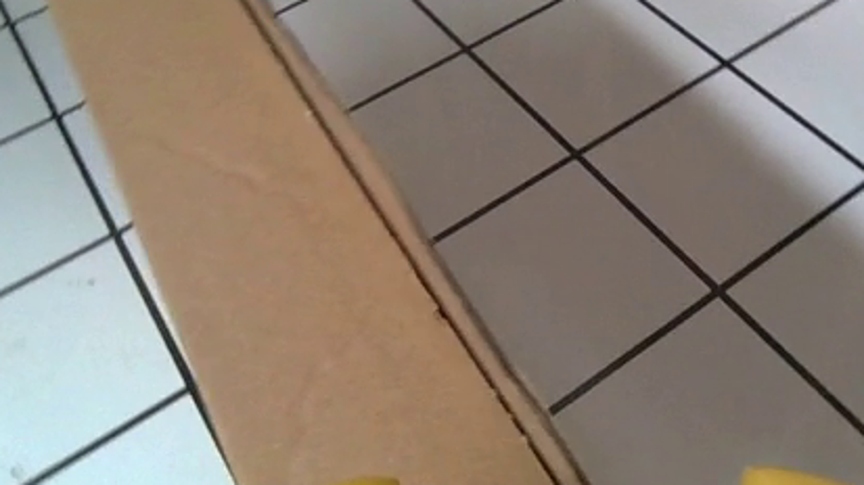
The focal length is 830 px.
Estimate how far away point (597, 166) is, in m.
0.399
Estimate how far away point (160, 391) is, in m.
0.338
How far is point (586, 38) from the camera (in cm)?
45.5
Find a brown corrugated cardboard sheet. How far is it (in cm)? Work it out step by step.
Pixel: (344, 364)
Edge pixels: (175, 318), (386, 178)
Span in pixels = √((386 − 175)² + (318 − 178)²) = 253 px
Physical span ≈ 5.3 cm
Distance = focal length × physical span ÷ span in pixels = 830 × 5.3 ÷ 253 = 17.4 cm
